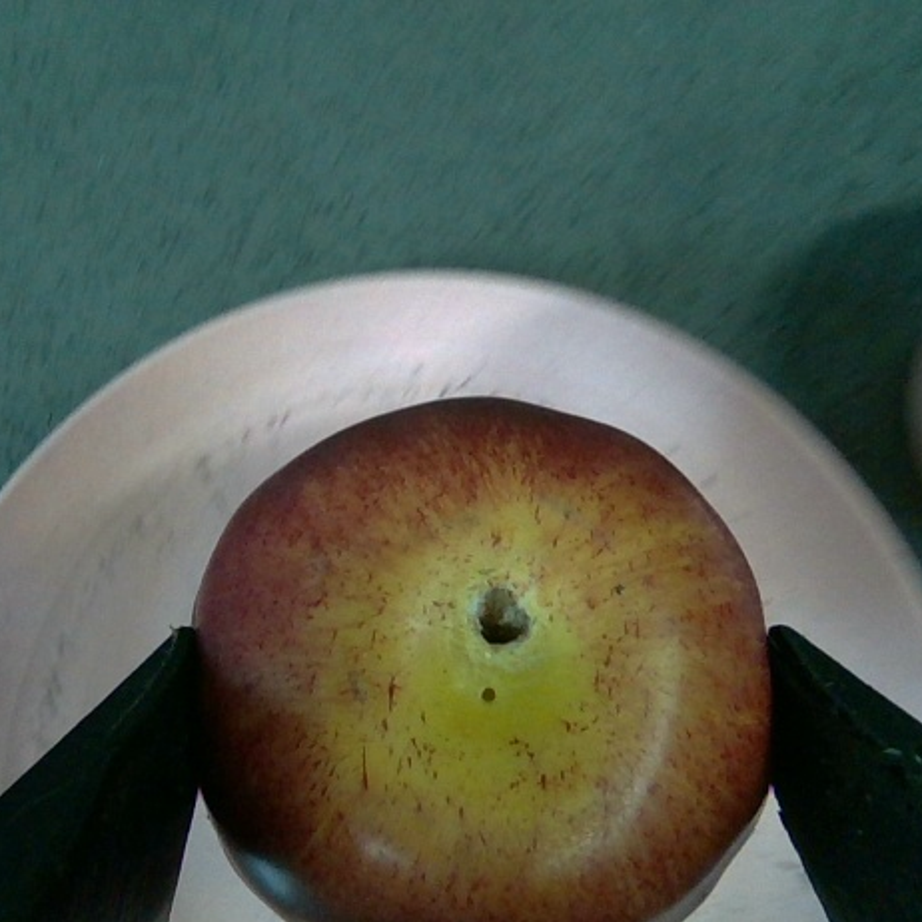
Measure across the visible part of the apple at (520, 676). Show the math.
Physical size ≈ 6.3 cm
Edge pixels: (202, 685), (766, 670)
Size in pixels = √((766 - 202)² + (685 - 670)²) = 564 px
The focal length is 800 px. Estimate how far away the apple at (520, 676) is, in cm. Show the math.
Distance from the camera = focal length × physical size / size in pixels = 800 × 6.3 / 564 = 8.9 cm
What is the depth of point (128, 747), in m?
0.08
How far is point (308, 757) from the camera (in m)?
0.08
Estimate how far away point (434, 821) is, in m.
0.08
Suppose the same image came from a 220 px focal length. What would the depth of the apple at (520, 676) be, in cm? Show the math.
Distance from the camera = focal length × physical size / size in pixels = 220 × 6.3 / 564 = 2.5 cm
